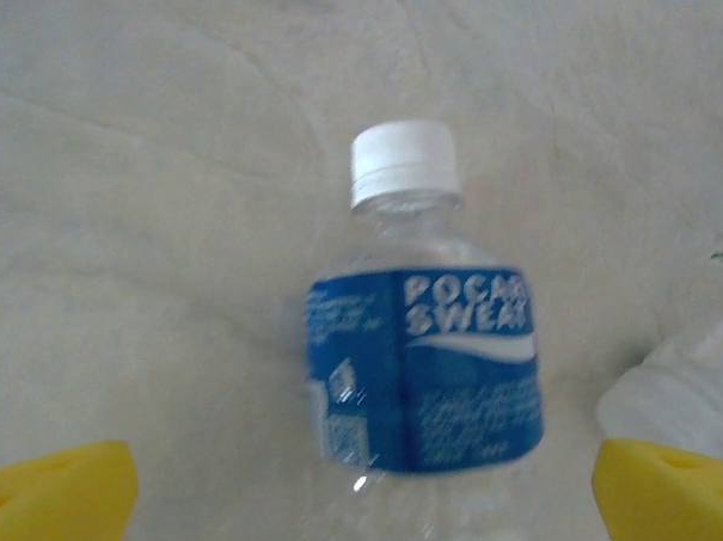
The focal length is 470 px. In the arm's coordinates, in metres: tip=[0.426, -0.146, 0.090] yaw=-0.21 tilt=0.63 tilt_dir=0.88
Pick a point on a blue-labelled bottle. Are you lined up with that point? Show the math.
Blue-labelled bottle: pixel (421, 372)
Going straight down, the gripper lands at: (338, 444)
Error right in the picture ≈ 0.014 m
Error up in the picture ≈ 0.018 m
Picture right, in the arm's axes = (cos(yaw), sin(yaw)) = (cos(-0.21), sin(-0.21)) = (0.978, -0.208)
Picture up, in the arm's axes = (-sin(yaw), cos(yaw)) = (0.208, 0.978)
Move = error right · picture right + error up · picture up = 0.014 · (0.978, -0.208) + 0.018 · (0.208, 0.978) = (0.017, 0.015) m
New position = tip + move = (0.426, -0.146) + (0.017, 0.015) = (0.443, -0.131) m
Length of the move = √(0.017² + 0.015²) = 0.023 m
Lined up (within 0.02 m)? 0.023 ≥ 0.02, so no
